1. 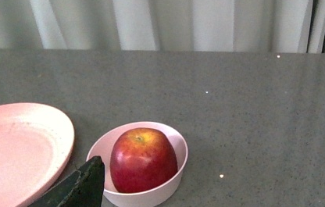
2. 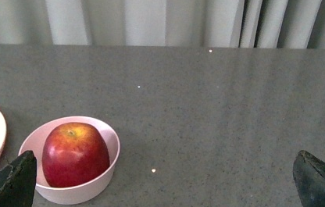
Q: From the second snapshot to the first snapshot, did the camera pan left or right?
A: Left.
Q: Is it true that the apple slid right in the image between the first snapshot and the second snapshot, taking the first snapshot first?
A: No.
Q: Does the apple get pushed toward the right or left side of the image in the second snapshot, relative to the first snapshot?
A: Left.
